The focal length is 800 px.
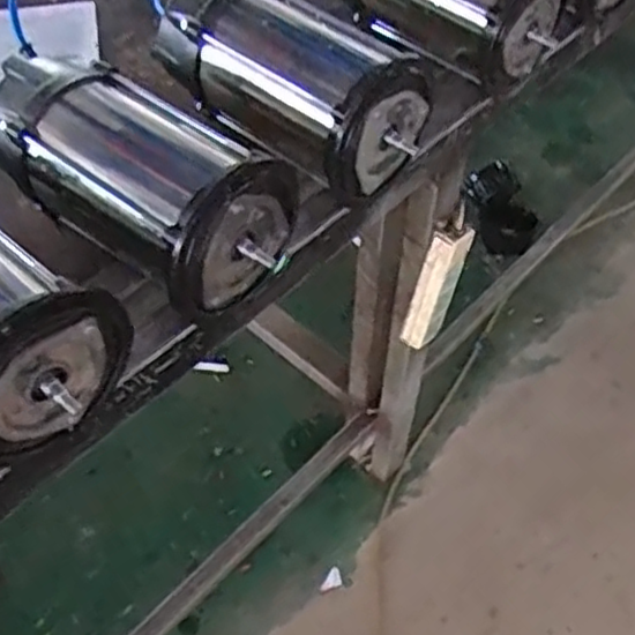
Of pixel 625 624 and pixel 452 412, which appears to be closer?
pixel 625 624

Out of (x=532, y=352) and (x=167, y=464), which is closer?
(x=167, y=464)

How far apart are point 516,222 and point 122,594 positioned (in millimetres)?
1101

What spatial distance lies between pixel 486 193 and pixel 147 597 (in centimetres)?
115.2

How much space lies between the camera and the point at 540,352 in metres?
1.676

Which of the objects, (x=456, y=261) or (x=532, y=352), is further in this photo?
(x=532, y=352)

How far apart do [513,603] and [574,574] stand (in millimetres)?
122

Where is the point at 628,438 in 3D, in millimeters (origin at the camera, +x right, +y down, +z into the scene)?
(622, 241, 1574)

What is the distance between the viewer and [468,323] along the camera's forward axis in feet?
4.692

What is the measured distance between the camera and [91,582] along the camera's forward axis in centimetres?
134.4

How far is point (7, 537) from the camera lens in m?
1.321

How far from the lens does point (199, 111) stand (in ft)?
2.708

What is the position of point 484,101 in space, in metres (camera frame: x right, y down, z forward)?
(0.178, -0.231, 0.848)

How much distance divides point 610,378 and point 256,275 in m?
1.204

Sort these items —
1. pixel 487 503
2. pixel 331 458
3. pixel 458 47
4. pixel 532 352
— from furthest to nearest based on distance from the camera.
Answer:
pixel 532 352
pixel 487 503
pixel 331 458
pixel 458 47

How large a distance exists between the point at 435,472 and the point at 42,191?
976 millimetres

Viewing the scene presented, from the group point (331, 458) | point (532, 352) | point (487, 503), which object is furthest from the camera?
point (532, 352)

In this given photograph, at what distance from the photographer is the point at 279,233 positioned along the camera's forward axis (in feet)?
2.217

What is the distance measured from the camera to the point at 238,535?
3.954ft

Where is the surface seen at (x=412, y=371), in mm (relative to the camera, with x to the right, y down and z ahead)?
(141, 80, 1179)

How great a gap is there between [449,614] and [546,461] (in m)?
0.361

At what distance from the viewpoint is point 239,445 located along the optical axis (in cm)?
150.4

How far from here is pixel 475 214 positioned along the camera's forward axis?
1919mm
